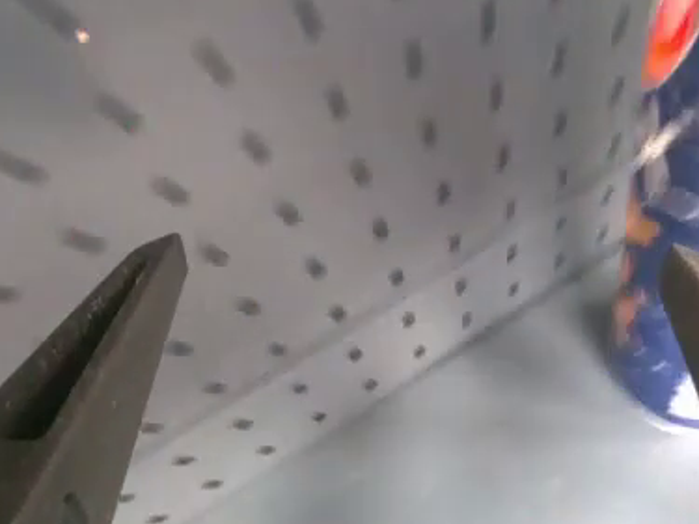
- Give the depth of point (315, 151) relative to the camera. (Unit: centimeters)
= 16.9
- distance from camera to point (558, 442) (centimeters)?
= 23.1
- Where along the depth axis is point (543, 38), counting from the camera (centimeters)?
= 18.2
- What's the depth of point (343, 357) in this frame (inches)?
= 8.9
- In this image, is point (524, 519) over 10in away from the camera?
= no
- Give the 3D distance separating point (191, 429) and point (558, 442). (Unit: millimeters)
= 138
